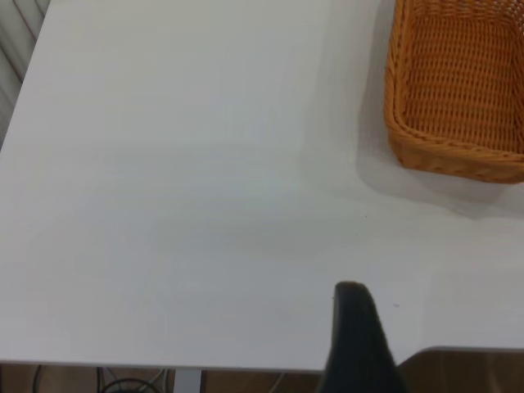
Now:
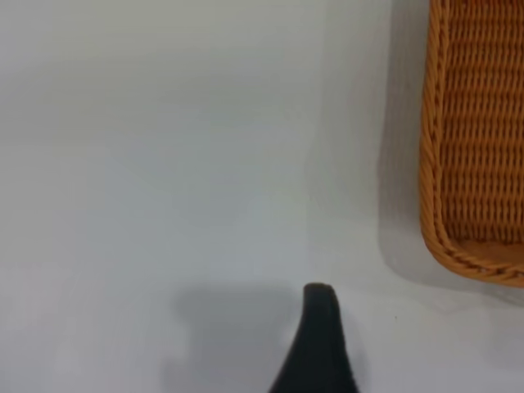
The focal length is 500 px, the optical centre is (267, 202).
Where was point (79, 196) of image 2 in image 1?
[128, 118]
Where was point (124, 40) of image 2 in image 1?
[175, 24]
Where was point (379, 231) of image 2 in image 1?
[357, 158]
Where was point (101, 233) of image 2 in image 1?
[142, 143]
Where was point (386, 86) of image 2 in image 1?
[367, 65]
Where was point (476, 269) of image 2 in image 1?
[421, 139]
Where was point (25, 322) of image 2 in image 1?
[73, 198]
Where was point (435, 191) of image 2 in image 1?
[395, 95]
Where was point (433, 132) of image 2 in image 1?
[395, 61]
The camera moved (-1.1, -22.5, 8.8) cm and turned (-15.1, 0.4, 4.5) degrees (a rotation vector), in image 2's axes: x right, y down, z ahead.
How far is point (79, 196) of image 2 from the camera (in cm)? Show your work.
Match in image 1: (128, 118)
Lens distortion: small
Without the rotation = (128, 118) rotated by (15.1, -0.4, -4.5) degrees = (101, -15)
Parallax in y = -15 - 196 = -211 px
Pixels from centre = -15 - 202 = -217 px
Depth = (focal length * move down - pixels from centre * move ahead) / parallax = (500 * (-22.5) - (-217) * 8.8) / (-211) = (-11250 - (-1909.6)) / (-211) = -9340.4 / (-211) = 44.3 cm
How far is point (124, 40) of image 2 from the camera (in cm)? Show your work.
Match in image 1: (175, 24)
Lens distortion: small
Without the rotation = (175, 24) rotated by (15.1, -0.4, -4.5) degrees = (137, -135)
Parallax in y = -135 - 40 = -175 px
Pixels from centre = -135 - 202 = -337 px
Depth = (focal length * move down - pixels from centre * move ahead) / parallax = (500 * (-22.5) - (-337) * 8.8) / (-175) = (-11250 - (-2965.6)) / (-175) = -8284.4 / (-175) = 47.3 cm
